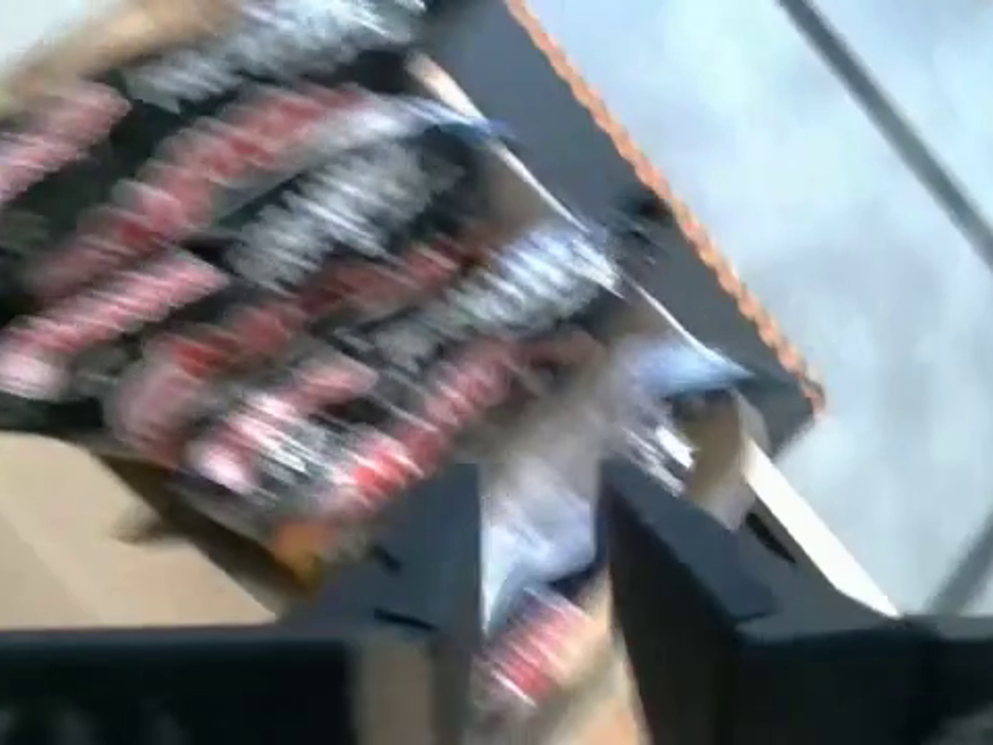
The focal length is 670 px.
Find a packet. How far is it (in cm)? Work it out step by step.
Pixel: (94, 176)
Edges: (99, 75), (181, 235)
Size in the image = sqrt((181 - 99)^2 + (235 - 75)^2) = 180 px
True size ≈ 3.6 cm
Depth = focal length * true size / size in the image = 670 * 3.6 / 180 = 13.4 cm
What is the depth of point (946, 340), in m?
1.101
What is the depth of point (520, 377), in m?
0.157
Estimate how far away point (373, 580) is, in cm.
6.6
